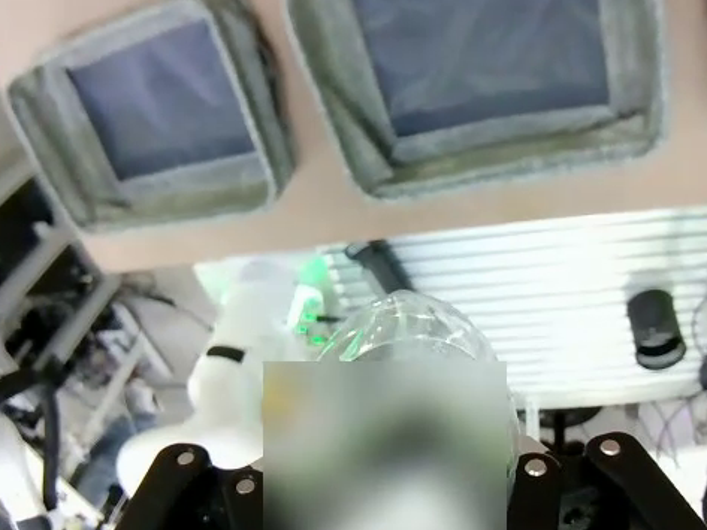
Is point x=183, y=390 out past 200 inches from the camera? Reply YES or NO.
NO
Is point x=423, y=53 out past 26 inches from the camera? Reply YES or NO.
NO
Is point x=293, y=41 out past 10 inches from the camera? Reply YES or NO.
YES
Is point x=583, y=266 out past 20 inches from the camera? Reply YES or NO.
YES
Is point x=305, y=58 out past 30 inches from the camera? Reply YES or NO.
NO
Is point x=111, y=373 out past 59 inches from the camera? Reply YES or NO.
YES
